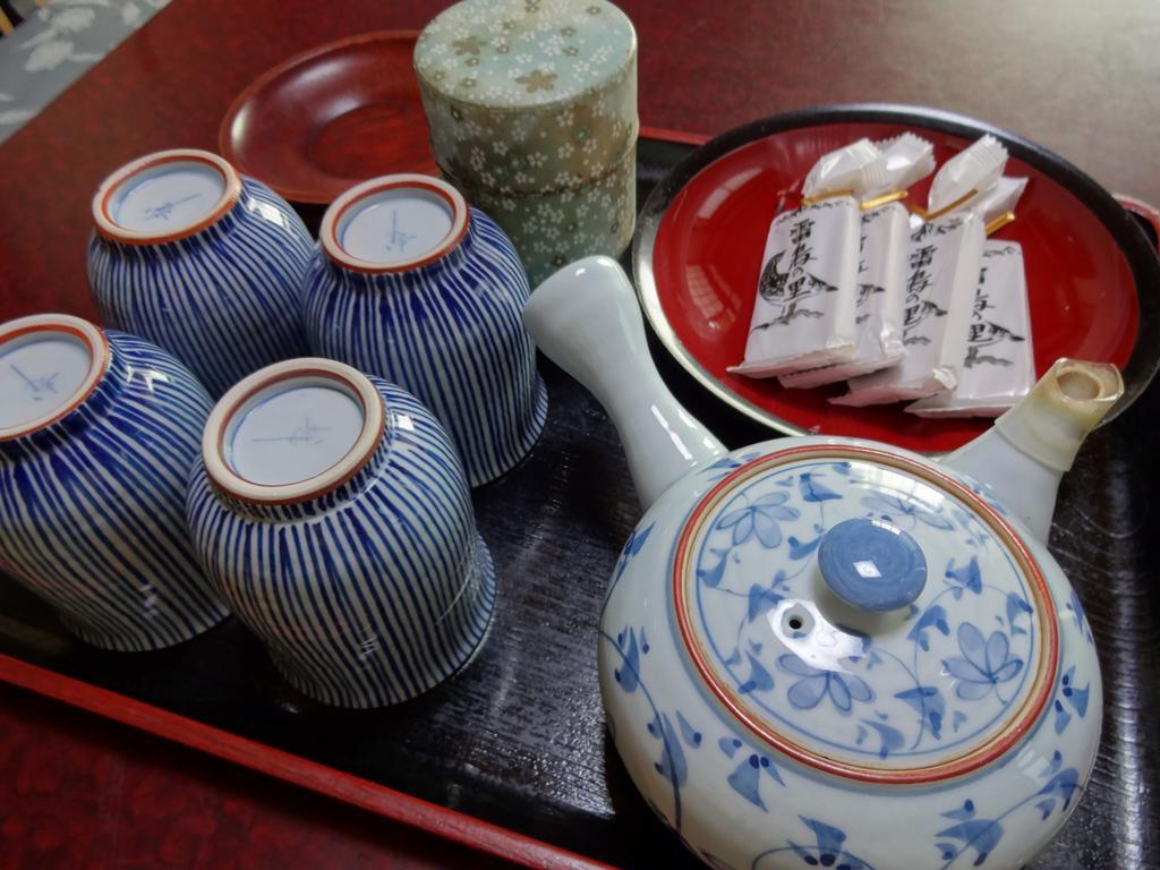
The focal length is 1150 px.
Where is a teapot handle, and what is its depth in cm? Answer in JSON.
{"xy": [619, 370], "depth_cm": 29.9}
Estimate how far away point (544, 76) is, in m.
0.336
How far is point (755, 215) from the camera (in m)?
0.406
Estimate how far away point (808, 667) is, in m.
0.229
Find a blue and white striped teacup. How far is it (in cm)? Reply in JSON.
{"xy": [340, 532], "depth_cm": 26.6}
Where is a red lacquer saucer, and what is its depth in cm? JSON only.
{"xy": [332, 118], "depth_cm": 46.8}
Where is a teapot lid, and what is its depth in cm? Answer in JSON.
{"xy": [863, 612], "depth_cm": 22.8}
